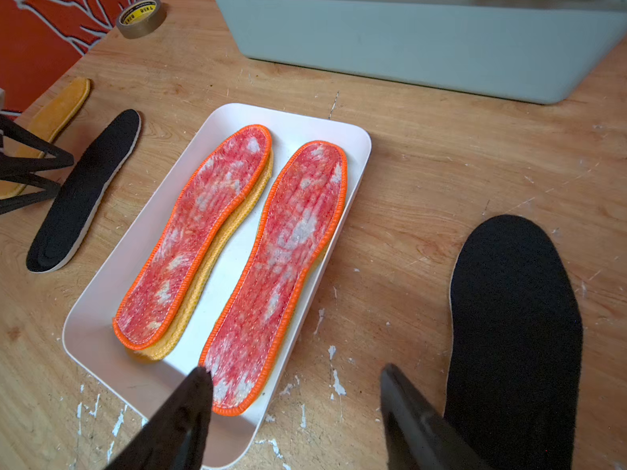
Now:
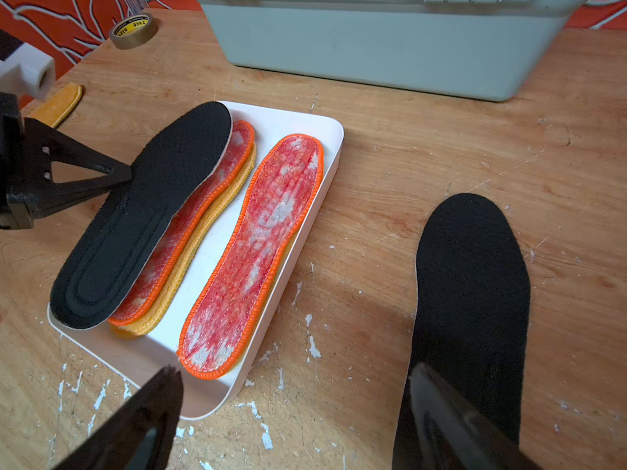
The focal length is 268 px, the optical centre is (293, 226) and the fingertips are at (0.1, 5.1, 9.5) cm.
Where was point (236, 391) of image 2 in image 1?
[257, 431]
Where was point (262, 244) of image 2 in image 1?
[283, 267]
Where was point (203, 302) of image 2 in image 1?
[221, 330]
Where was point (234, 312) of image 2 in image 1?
[253, 343]
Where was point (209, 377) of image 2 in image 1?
[229, 413]
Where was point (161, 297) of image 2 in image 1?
[177, 320]
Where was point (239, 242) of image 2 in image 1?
[258, 264]
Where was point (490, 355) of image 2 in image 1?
[536, 406]
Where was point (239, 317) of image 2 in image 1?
[258, 350]
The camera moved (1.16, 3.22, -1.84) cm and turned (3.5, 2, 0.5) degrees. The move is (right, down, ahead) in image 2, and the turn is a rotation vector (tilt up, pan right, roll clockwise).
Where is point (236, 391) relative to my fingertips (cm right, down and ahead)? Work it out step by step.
In image 1: (257, 431)
Lens distortion: small
Corrected for the turn = (257, 431) rotated by (-3.5, -2, -0.5) degrees = (247, 460)
Shift in y = 460 - 391 = 69 px
Pixels from centre = 460 - 226 = 234 px
Depth = (focal length * move down - pixels from centre * move ahead) / shift = (268 * 3.22 - 234 * (-1.84)) / 69 = (862.96 - (-430.56)) / 69 = 1293.52 / 69 = 18.7 cm
Right of the camera ~ -4.0 cm
Down from the camera ~ 10.8 cm
Offset = (right, down, depth) - fingertips = (-4.0, 10.8, 18.7) - (0.1, 5.1, 9.5) = (-4.1, 5.7, 9.2) cm
If I closed now, would that point be between the fingertips? no
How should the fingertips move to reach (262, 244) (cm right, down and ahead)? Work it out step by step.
In image 1: (283, 267)
Lens distortion: small
Corrected for the turn = (283, 267) rotated by (-3.5, -2, -0.5) degrees = (274, 284)
Shift in y = 284 - 244 = 40 px
Pixels from centre = 284 - 226 = 58 px
Depth = (focal length * move down - pixels from centre * move ahead) / shift = (268 * 3.22 - 58 * (-1.84)) / 40 = (862.96 - (-106.72)) / 40 = 969.68 / 40 = 24.2 cm
Right of the camera = (x - centre x) * depth / focal length = (262 - 293) * 24.2 / 268 = -2.8 cm
Down from the camera = (y - centre y) * depth / focal length = (244 - 226) * 24.2 / 268 = 1.6 cm
Offset = (right, down, depth) - fingertips = (-2.8, 1.6, 24.2) - (0.1, 5.1, 9.5) = (-2.9, -3.5, 14.7) cm
If I closed now, would that point be between the fingertips? no
